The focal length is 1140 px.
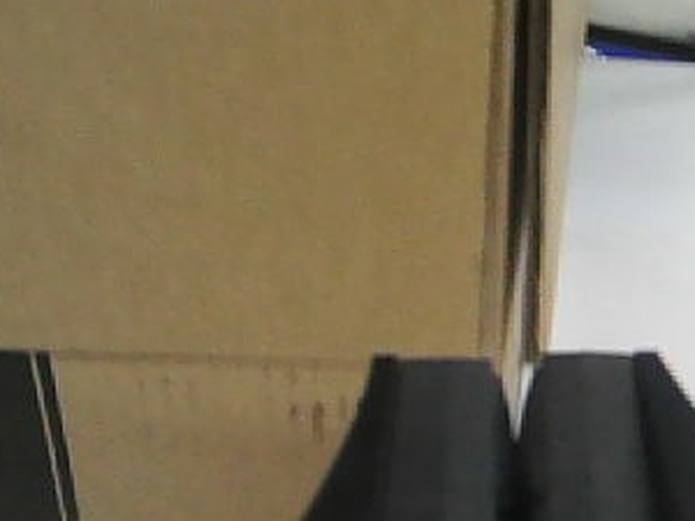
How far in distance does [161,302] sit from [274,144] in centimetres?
5.0

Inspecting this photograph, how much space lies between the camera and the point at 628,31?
0.73m

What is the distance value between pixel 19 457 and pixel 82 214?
0.256 feet

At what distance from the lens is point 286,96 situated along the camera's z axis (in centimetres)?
23.3

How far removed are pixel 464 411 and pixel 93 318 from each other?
0.611ft

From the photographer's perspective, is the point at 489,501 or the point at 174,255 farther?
the point at 174,255

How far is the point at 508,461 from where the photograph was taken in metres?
0.09

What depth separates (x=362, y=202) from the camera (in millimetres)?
245

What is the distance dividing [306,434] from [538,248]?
0.233 feet

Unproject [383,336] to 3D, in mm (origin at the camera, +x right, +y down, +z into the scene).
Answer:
(8, 17, 266)

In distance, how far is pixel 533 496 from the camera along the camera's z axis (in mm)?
89

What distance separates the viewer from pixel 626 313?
1.604 ft

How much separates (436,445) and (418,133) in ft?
0.48

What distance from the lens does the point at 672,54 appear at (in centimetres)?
73.3

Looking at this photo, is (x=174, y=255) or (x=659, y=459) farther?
(x=174, y=255)

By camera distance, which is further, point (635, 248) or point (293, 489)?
point (635, 248)

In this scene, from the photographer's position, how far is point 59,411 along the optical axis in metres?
0.29

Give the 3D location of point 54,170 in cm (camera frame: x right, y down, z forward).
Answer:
(-6.0, -1.9, 25.1)

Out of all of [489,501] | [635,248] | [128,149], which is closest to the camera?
[489,501]

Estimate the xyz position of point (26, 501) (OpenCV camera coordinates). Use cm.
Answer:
(-7.9, 5.9, 31.4)

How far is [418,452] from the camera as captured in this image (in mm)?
94

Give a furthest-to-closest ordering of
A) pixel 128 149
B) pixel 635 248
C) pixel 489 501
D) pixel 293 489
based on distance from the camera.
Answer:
pixel 635 248 → pixel 293 489 → pixel 128 149 → pixel 489 501
